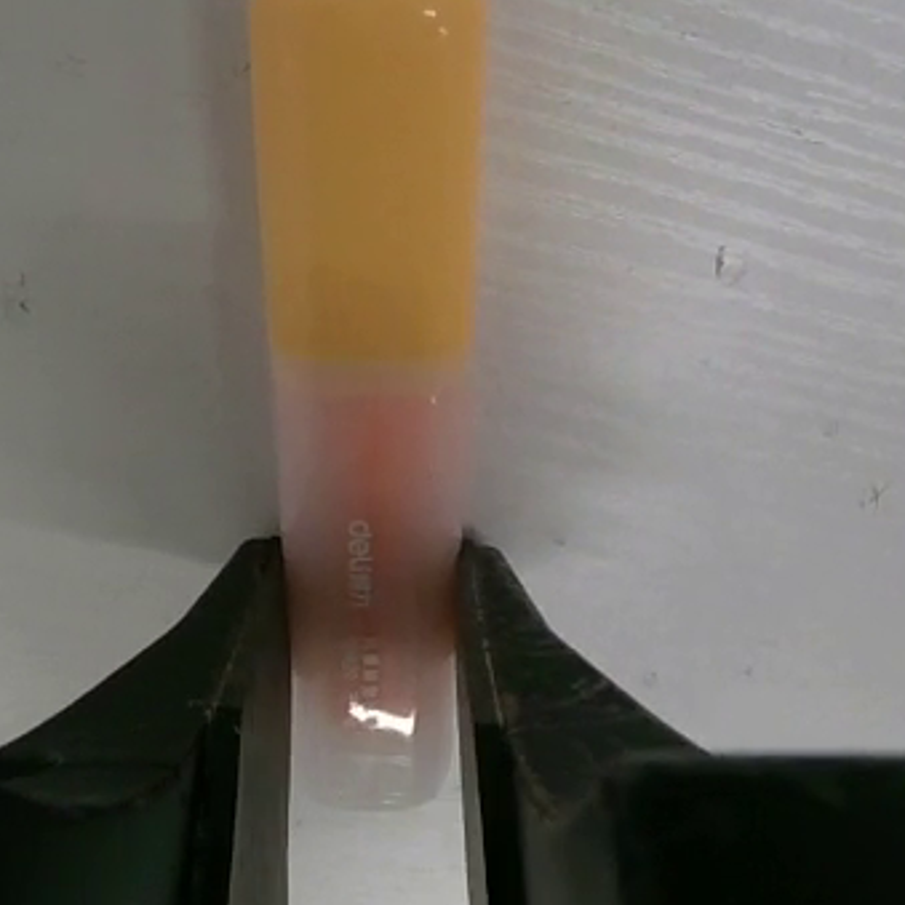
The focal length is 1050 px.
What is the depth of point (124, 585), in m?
0.152
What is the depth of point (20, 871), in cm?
4.8
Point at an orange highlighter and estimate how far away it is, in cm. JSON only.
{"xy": [364, 36], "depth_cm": 10.1}
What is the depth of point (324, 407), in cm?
12.0
